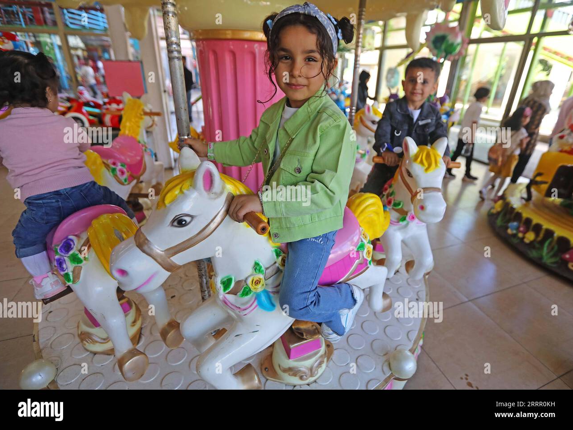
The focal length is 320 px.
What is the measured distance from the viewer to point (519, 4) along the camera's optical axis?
4906mm

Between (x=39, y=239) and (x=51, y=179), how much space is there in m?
0.25

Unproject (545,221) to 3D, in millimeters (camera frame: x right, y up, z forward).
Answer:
(2087, -56, 2597)

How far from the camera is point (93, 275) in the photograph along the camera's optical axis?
45.8 inches

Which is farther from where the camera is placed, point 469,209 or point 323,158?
point 469,209

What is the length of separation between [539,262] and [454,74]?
4518 millimetres

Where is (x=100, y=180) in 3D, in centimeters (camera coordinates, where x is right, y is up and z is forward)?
(-121, 23, 211)

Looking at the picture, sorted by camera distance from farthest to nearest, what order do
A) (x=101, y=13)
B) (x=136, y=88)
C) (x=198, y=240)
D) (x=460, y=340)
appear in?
(x=101, y=13)
(x=136, y=88)
(x=460, y=340)
(x=198, y=240)

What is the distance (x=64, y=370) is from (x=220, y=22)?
1.54 m

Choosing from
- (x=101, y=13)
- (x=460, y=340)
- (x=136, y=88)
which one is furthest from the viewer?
(x=101, y=13)

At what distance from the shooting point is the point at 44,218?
1.26 m

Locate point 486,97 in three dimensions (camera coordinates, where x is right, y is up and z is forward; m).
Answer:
(2.64, 1.55, 4.25)

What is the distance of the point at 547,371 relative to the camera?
5.40 ft

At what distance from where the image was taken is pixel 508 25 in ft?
17.6

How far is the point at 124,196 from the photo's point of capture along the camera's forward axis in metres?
2.37

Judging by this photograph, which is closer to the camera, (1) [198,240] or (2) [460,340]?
(1) [198,240]

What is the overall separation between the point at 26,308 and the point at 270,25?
6.95ft

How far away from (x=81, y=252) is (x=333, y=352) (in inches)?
43.2

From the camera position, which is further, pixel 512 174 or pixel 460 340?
pixel 512 174

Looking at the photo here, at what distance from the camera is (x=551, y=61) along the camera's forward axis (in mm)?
5269

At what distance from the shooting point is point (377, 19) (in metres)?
1.95

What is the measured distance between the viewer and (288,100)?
1.05 meters

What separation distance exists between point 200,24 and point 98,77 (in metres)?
5.37
